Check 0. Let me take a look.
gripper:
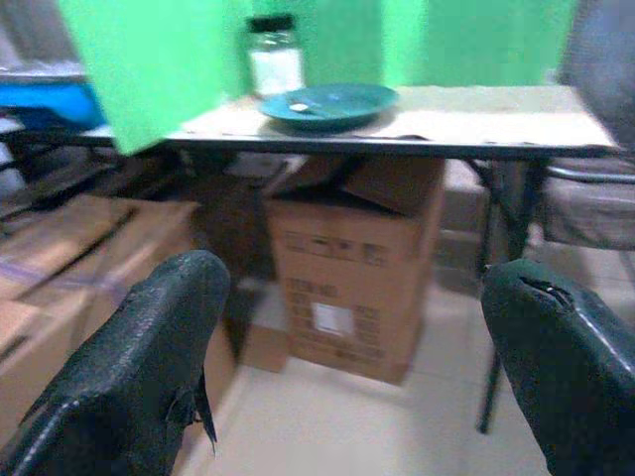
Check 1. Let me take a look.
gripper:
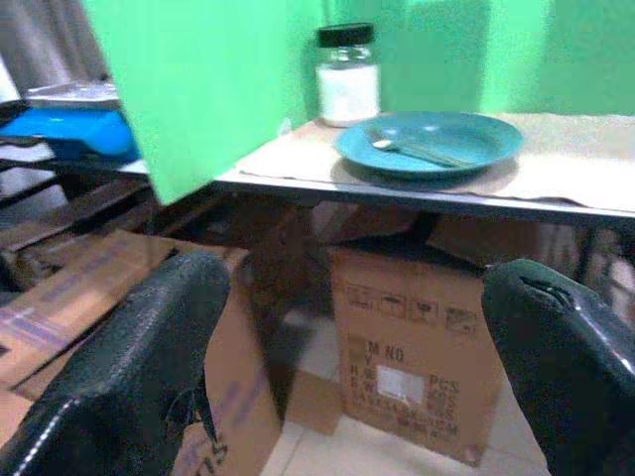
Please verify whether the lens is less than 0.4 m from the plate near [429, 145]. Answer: nope
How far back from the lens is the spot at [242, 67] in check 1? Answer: About 0.554 m.
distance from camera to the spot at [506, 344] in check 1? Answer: 0.089 m.
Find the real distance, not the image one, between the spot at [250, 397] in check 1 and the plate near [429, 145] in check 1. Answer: Looks like 0.547 m.
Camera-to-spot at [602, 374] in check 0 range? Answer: Around 0.062 m.
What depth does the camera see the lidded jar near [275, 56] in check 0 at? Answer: Approximately 0.786 m.
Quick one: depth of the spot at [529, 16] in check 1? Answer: 0.580 m, roughly.
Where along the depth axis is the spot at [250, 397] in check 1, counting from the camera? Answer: The camera is 0.755 m from the spot at [250, 397] in check 1.
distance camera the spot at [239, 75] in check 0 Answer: 0.819 m.
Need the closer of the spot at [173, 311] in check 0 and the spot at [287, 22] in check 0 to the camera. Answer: It looks like the spot at [173, 311] in check 0 is nearer.
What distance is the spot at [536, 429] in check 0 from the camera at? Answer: Approximately 0.080 m.
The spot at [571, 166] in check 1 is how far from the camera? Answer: 0.485 m or so.
